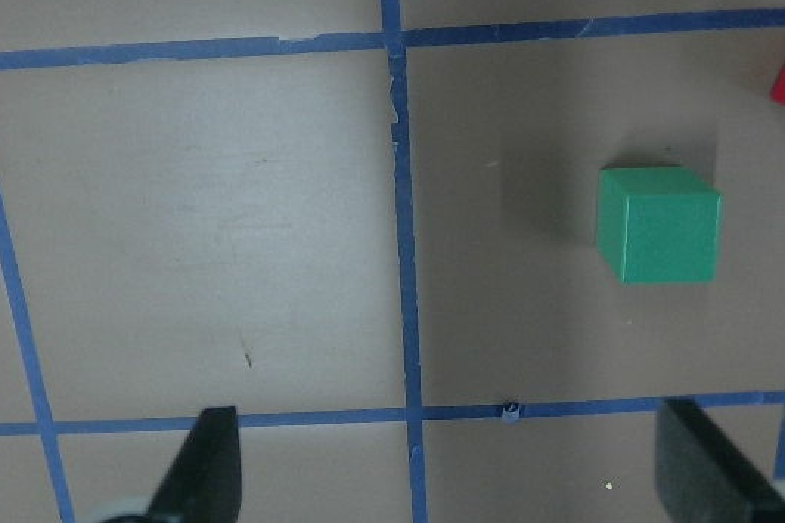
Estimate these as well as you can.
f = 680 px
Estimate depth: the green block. About 34.7 cm
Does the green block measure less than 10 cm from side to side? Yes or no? Yes
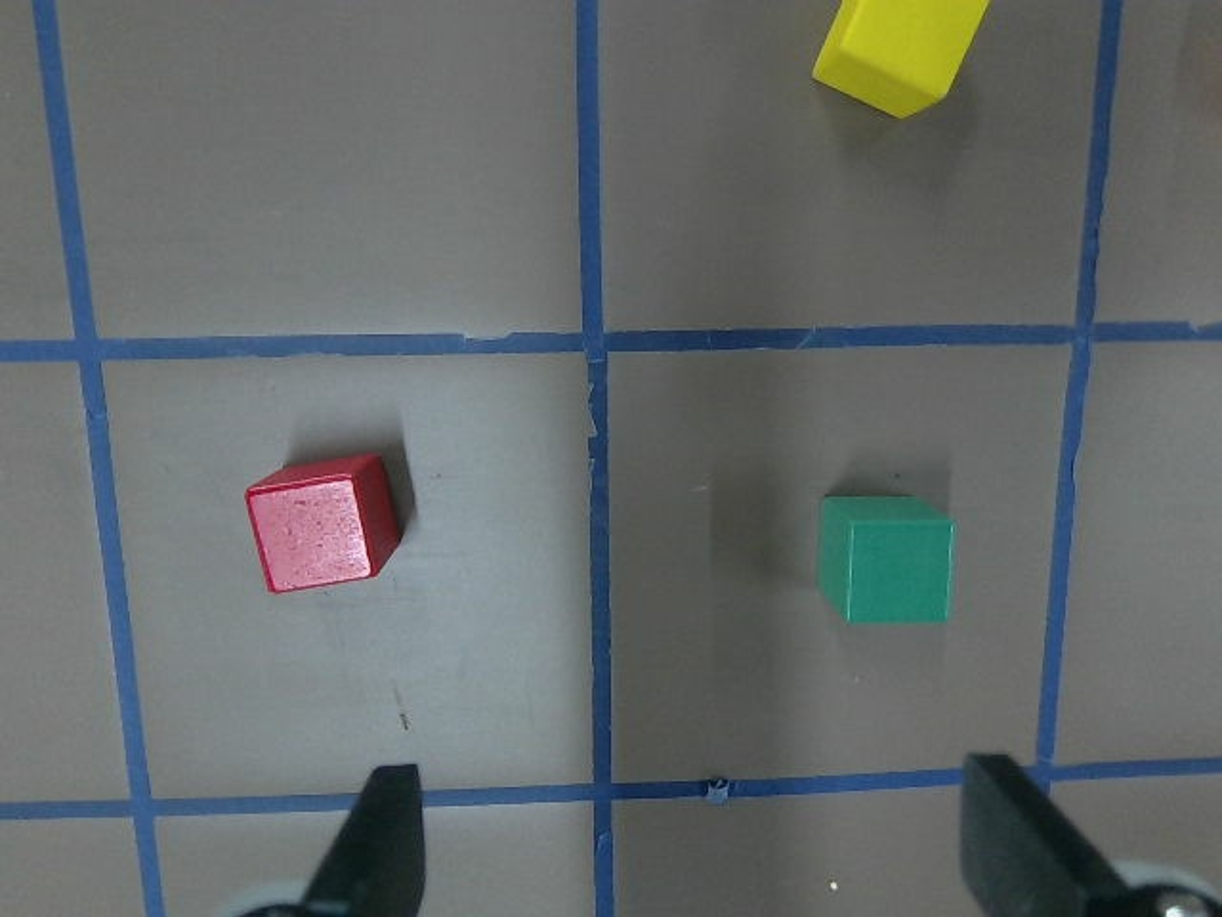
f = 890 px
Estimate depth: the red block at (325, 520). About 38.6 cm
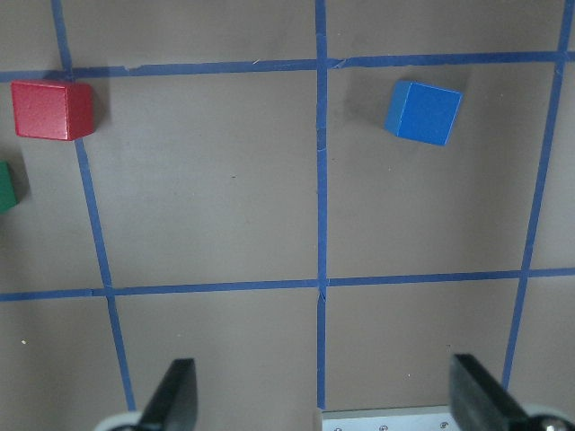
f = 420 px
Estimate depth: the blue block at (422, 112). About 37.5 cm
